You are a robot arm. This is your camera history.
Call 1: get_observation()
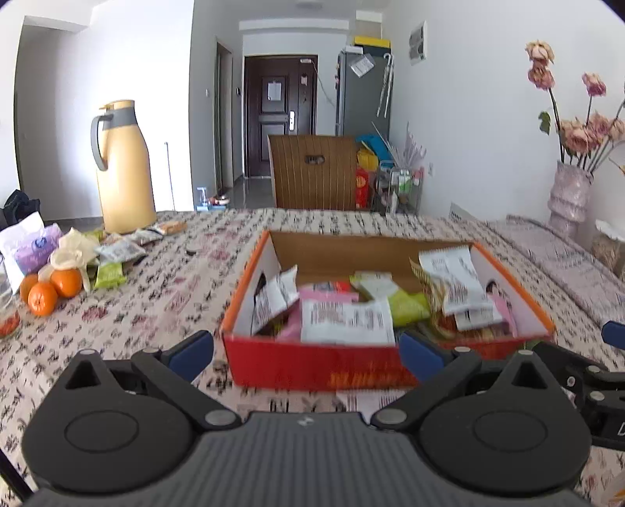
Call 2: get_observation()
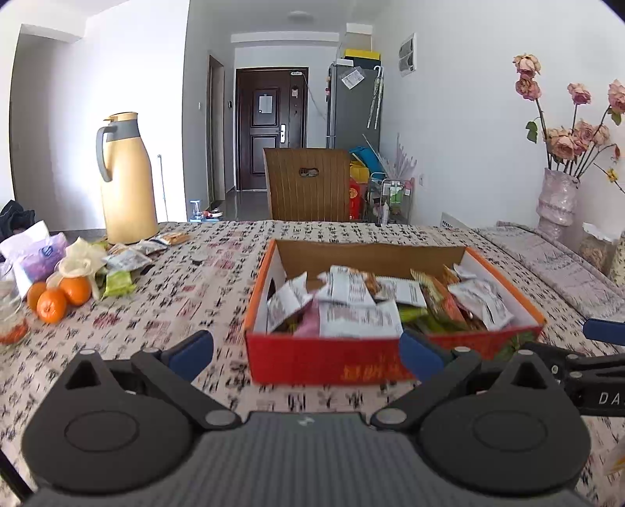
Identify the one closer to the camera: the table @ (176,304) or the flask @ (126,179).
table
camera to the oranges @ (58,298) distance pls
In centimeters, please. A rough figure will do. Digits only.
31
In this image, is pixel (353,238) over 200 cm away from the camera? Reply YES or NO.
NO
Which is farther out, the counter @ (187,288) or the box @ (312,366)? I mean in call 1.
counter
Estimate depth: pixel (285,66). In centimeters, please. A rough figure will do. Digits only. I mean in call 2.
388
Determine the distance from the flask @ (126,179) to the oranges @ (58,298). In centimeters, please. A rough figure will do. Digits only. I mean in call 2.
33
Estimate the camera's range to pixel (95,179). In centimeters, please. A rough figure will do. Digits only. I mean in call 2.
244
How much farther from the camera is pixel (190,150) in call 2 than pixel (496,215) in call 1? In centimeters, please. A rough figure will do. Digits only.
155
